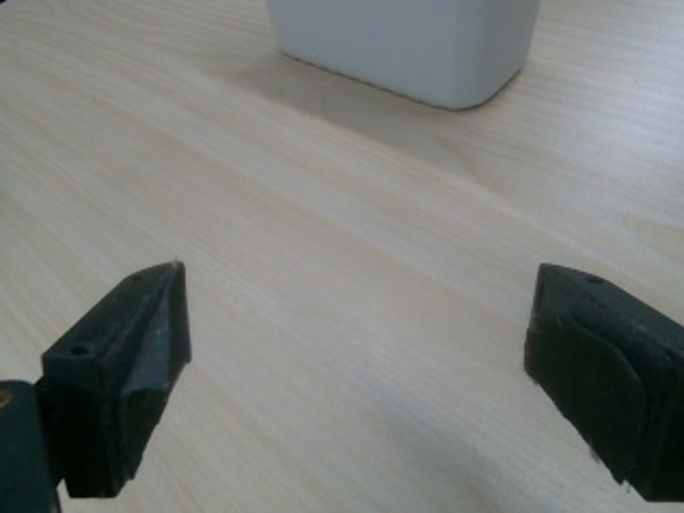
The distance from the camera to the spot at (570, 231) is 18.8 centimetres.
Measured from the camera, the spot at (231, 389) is 16.2 centimetres away.
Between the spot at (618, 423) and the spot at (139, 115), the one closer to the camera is the spot at (618, 423).
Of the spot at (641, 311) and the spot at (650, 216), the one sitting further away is the spot at (650, 216).
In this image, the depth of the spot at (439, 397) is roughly 15.4 centimetres.
